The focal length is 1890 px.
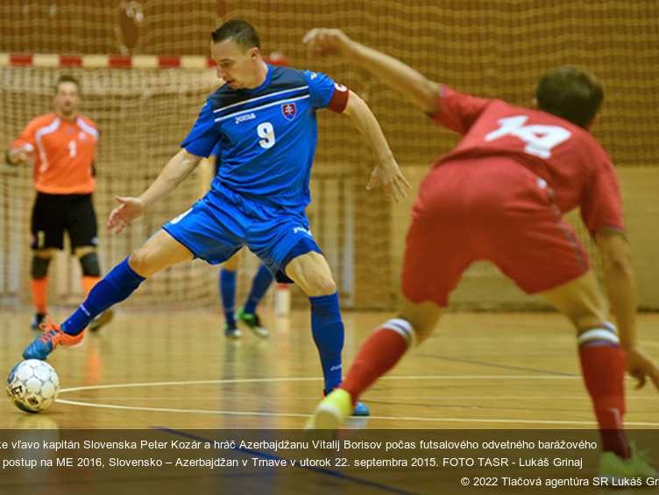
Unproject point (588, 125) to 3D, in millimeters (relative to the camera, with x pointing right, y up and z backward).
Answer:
(776, 366, -5658)

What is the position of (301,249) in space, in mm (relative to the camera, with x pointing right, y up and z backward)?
(-120, -9, -7971)

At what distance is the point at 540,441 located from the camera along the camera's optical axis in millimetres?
6451

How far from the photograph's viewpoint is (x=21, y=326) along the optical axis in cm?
1834

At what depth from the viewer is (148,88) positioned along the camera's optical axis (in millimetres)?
23746

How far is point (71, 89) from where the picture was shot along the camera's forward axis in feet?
51.4

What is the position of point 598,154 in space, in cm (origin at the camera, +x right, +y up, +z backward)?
(76, 26, -535)

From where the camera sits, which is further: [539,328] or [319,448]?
[539,328]

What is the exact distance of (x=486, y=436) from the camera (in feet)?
21.9

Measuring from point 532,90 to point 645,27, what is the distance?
6.08 feet

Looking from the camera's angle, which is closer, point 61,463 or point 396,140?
point 61,463

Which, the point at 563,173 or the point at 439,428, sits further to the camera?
the point at 439,428

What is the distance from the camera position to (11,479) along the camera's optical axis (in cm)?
508

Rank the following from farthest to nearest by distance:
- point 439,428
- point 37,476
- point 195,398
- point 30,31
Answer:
point 30,31 → point 195,398 → point 439,428 → point 37,476

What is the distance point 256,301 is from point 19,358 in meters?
4.22

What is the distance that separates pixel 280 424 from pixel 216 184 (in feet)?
5.66

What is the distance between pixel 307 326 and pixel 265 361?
278 inches

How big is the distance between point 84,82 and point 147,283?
486 centimetres

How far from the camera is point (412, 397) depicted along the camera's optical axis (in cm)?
892

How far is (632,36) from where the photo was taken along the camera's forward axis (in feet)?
89.6

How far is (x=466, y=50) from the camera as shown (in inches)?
1082

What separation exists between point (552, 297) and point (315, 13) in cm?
2190

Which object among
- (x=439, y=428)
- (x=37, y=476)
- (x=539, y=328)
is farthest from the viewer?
(x=539, y=328)
